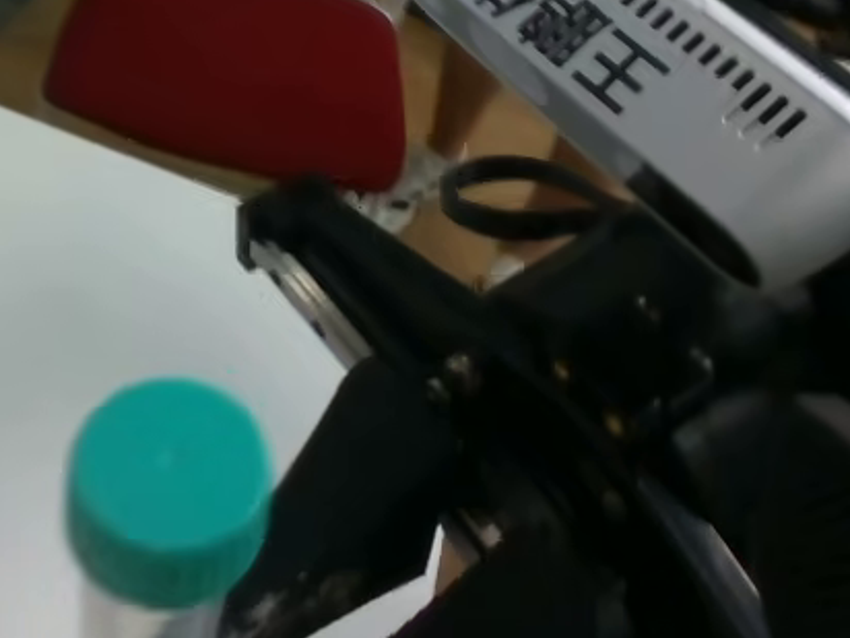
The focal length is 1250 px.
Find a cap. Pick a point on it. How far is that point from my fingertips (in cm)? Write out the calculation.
Where the fingertips would meet: pixel (306, 487), depth ≈ 12.4 cm
Cap: pixel (170, 475), depth ≈ 12.6 cm
Forward = object depth - fingertip depth = 12.6 - 12.4 = 0.2 cm
Right of the fingertips ≈ -1.4 cm
Down from the fingertips ≈ -0.1 cm
Straight-line distance = √(forward² + right² + down²) = √(0.2² + (-1.4)² + (-0.1)²) = 1.4 cm
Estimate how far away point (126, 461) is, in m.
0.127
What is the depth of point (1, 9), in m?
1.998
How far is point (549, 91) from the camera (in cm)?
19.2
